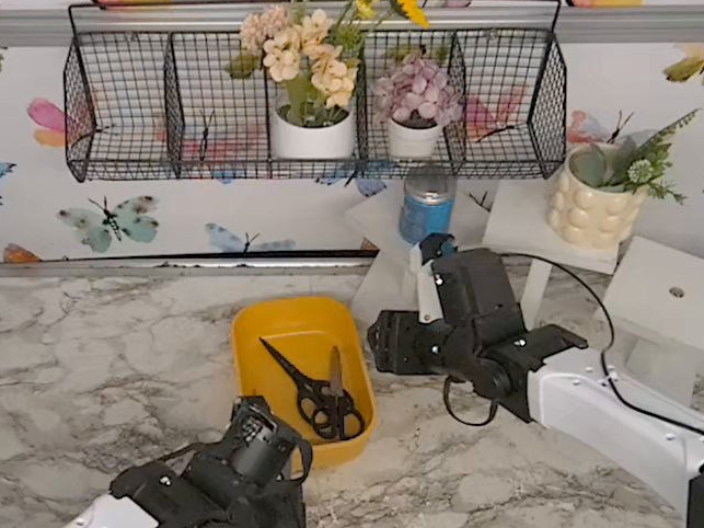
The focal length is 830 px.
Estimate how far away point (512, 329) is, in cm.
75.2
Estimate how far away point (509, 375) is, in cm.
69.5
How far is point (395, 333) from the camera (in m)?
0.847
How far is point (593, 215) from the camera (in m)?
0.900
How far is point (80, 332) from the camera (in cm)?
116.8
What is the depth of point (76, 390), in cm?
109.8
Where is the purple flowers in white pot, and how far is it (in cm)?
(415, 98), 90.0 cm
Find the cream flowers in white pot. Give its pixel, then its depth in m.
(310, 64), 0.823 m
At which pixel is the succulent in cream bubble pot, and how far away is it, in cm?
(600, 191), 87.8 cm
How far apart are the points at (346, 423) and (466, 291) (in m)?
0.347
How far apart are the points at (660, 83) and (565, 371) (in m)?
0.584
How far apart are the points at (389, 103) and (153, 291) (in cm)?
47.3
